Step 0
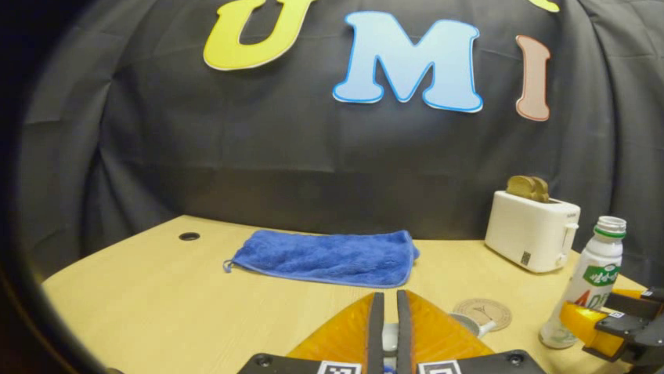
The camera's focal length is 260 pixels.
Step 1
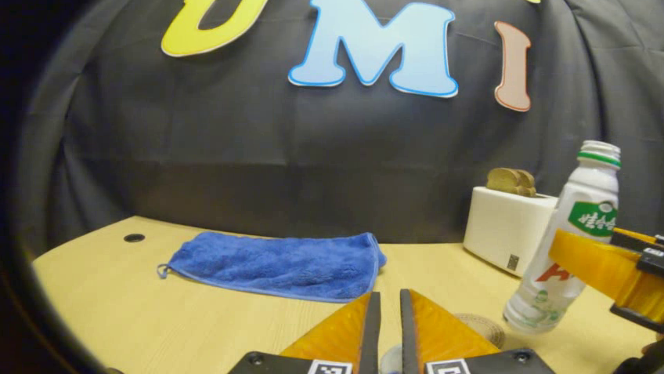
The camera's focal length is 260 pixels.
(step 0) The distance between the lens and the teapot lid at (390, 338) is 8.1 centimetres.
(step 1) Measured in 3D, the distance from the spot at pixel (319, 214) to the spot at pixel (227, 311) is 33.2 centimetres.
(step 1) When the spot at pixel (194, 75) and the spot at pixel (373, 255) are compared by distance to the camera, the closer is the spot at pixel (373, 255).
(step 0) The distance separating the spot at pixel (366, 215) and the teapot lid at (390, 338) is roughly 57.4 centimetres.
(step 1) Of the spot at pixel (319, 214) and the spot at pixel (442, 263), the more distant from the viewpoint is the spot at pixel (319, 214).
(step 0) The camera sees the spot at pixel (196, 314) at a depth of 29.6 centimetres.
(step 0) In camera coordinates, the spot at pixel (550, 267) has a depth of 36.5 centimetres.
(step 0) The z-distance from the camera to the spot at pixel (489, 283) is 39.1 centimetres.
